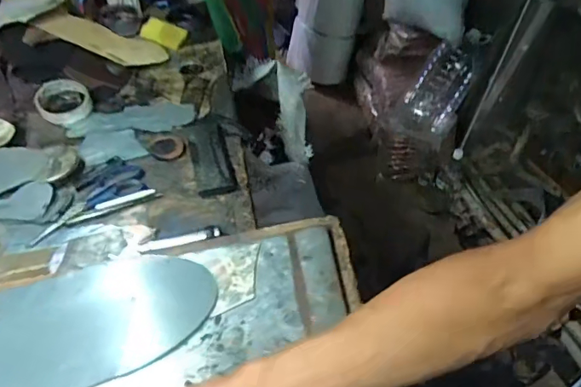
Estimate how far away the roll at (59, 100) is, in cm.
85.4
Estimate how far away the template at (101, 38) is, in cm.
95.8
